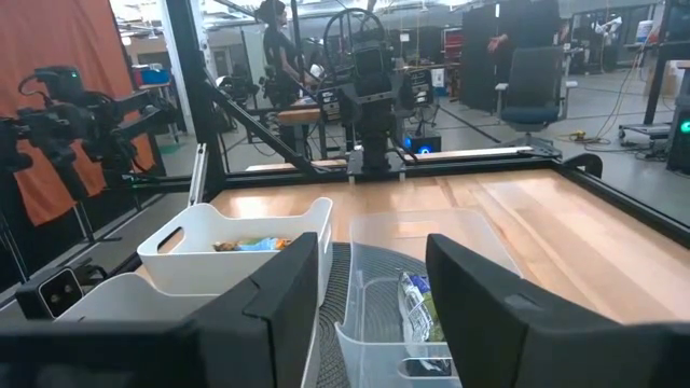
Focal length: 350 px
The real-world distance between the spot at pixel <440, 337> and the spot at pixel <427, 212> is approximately 30.6 cm.
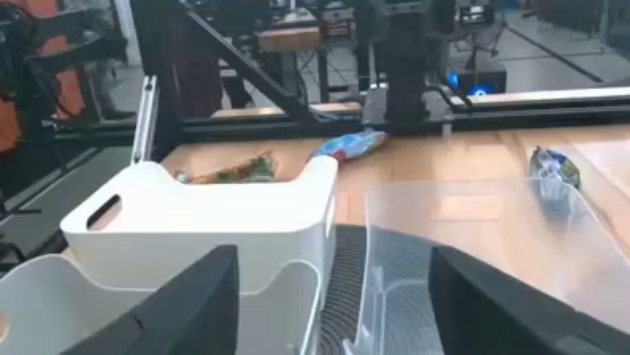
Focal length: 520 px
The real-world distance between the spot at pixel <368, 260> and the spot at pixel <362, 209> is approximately 17.9 cm.
